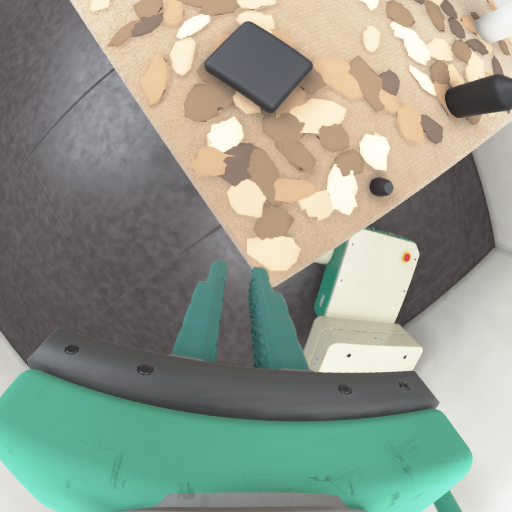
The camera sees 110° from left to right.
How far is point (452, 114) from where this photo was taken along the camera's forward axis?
330 mm

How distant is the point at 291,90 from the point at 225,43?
112 mm

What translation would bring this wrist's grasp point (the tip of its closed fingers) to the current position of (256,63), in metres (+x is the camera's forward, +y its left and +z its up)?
(0.075, -0.015, 0.267)

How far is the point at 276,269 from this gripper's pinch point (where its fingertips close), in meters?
0.188

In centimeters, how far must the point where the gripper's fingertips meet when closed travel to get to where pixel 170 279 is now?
103.0

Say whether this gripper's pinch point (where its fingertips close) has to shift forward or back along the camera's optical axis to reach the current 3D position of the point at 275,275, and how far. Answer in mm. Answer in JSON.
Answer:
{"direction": "forward", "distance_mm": 188}

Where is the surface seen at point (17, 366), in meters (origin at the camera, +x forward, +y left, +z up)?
(1.193, 1.643, -0.761)

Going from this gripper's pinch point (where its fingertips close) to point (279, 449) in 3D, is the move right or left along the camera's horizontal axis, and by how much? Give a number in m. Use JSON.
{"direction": "right", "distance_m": 0.019}

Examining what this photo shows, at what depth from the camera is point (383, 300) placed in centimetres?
101.5

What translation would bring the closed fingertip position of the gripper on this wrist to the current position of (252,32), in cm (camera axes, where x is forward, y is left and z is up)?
(6.1, -1.0, 31.6)

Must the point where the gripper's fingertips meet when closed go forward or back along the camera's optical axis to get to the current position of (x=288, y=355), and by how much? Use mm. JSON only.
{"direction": "back", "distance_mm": 106}

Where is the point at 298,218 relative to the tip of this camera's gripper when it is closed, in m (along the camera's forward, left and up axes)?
(0.166, -0.075, 0.071)

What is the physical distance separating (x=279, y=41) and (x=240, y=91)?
0.093 m

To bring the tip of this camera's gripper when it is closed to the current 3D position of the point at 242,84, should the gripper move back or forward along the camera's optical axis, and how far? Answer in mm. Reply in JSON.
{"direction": "forward", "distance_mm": 84}

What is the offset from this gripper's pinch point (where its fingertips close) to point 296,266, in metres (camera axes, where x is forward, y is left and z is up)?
(0.186, -0.075, 0.002)

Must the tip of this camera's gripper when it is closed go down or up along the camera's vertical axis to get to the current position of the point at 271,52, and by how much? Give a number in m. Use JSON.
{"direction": "up", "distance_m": 0.285}

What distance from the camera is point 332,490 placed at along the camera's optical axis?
37 millimetres

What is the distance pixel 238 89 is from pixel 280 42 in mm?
92

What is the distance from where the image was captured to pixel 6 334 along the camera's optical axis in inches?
47.42

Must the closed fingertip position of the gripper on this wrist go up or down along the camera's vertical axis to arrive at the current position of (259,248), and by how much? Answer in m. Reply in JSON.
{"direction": "up", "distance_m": 0.028}
